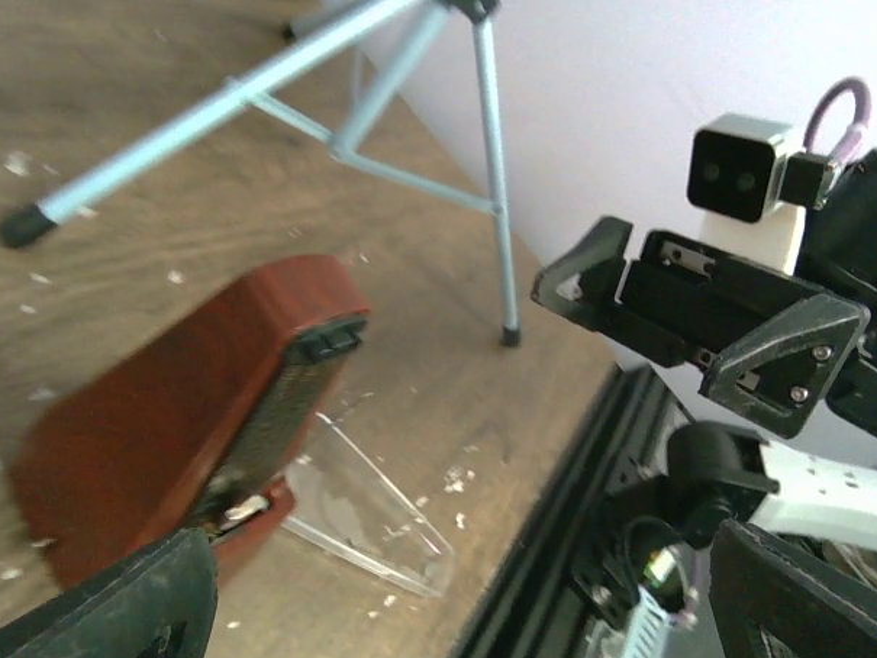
For this image, determine the depth of the metronome. Reply in plain English.
That's 19.1 cm.
How should I move, left or right, to get my gripper in line with the metronome? Reply in plain English.
Easy: left.
